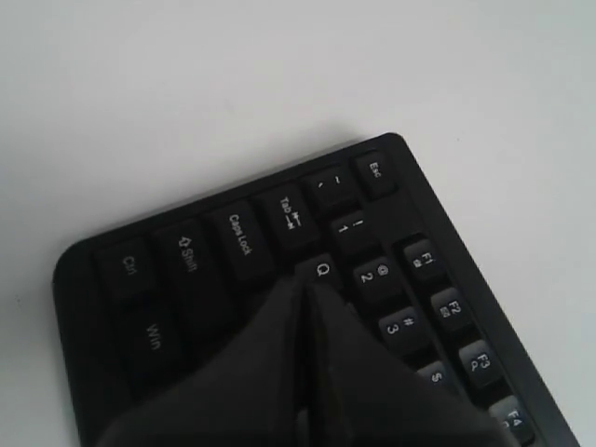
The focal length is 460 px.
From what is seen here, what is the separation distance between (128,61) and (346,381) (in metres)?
0.18

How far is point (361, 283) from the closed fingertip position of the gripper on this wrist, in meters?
0.04

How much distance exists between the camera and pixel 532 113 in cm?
22.4

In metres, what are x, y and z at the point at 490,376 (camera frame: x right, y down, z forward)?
(0.063, 0.056, 0.152)

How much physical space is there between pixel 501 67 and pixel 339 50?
0.08m

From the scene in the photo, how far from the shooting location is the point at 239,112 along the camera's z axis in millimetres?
199

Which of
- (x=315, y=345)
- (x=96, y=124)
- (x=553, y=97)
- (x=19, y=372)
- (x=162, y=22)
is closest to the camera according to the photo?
(x=315, y=345)

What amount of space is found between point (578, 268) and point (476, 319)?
0.233 ft

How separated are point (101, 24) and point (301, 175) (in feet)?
0.38

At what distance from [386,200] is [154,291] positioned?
0.292 ft

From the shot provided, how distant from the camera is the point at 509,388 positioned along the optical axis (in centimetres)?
15.2

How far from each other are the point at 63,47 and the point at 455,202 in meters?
0.18

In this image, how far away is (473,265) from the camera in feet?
0.55

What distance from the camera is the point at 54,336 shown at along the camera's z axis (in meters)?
0.16

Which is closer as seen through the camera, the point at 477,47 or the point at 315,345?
the point at 315,345

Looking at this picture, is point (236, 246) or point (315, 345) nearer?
point (315, 345)

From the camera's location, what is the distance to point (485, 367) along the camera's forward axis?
6.01 inches

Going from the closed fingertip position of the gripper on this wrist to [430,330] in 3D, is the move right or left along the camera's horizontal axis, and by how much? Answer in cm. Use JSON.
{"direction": "right", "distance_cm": 4.4}

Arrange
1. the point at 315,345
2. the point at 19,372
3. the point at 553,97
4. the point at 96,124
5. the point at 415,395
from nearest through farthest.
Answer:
the point at 415,395, the point at 315,345, the point at 19,372, the point at 96,124, the point at 553,97

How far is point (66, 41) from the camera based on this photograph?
0.20 meters

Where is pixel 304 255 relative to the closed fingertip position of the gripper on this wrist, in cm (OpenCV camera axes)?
(0.1, -1.6, 4.0)

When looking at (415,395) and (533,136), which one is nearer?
(415,395)

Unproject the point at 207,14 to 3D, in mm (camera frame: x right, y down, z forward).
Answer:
(-42, -88, 213)

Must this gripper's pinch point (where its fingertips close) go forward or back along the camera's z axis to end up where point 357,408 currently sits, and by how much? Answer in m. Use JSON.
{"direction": "back", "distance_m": 0.062}

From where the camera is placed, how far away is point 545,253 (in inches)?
7.79

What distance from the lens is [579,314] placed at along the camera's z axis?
19.1 centimetres

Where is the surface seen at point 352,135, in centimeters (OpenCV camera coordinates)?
(2.4, -3.1, 20.3)
